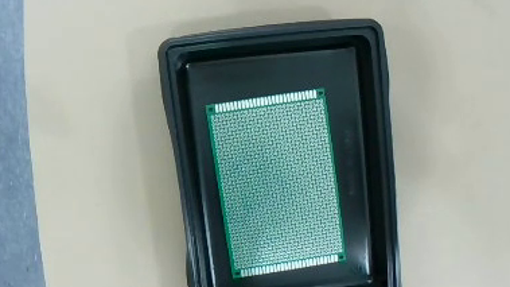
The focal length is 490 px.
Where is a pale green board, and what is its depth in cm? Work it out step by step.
Pixel: (273, 185)
Edge pixels: (264, 97), (291, 269)
Apparent span = sqrt((291 - 264)**2 + (269 - 97)**2) = 174 px
Physical span ~ 11.9 cm
Depth = focal length * physical span / apparent span = 490 * 11.9 / 174 = 33.5 cm
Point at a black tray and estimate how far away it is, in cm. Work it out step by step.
Pixel: (185, 193)
Edge pixels: (179, 187), (393, 162)
Apparent span = sqrt((393 - 179)**2 + (187 - 162)**2) = 215 px
Physical span ~ 13.5 cm
Depth = focal length * physical span / apparent span = 490 * 13.5 / 215 = 30.8 cm
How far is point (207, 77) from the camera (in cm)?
31.2
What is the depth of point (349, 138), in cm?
31.6
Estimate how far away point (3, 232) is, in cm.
122.2
